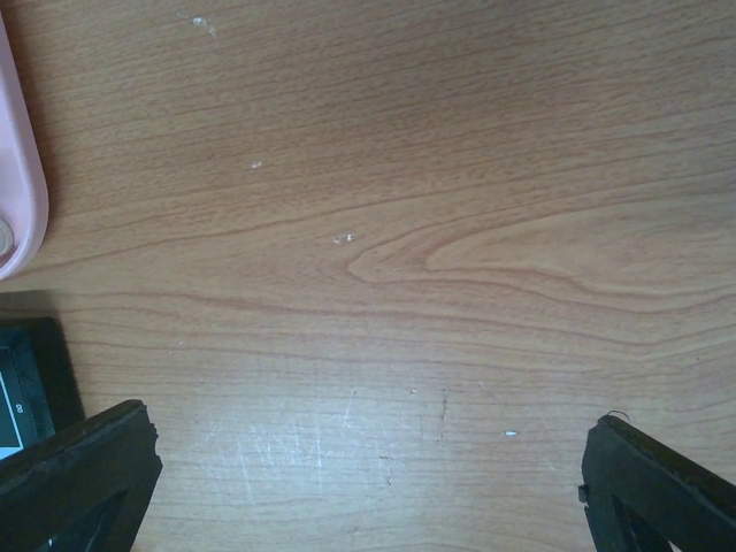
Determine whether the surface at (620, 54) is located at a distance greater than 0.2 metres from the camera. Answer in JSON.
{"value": false}
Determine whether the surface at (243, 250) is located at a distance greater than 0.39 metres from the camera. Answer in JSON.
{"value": false}
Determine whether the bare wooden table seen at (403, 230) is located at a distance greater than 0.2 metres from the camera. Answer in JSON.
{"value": false}
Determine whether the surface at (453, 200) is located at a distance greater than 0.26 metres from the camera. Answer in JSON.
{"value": false}
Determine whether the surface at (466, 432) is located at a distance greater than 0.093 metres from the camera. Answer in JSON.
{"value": true}
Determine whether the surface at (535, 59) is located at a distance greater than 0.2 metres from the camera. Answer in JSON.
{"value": false}
